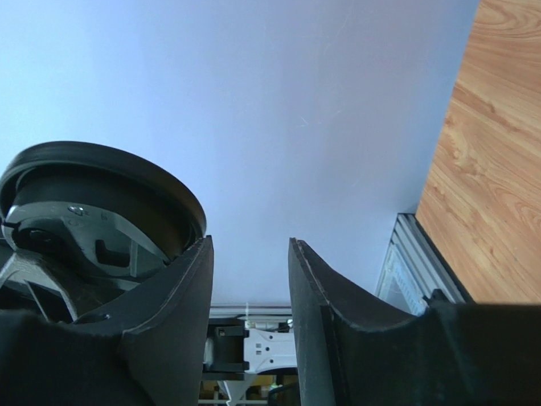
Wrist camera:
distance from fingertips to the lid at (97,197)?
From the fingertips, the distance to the lid at (97,197) comes to 6cm.
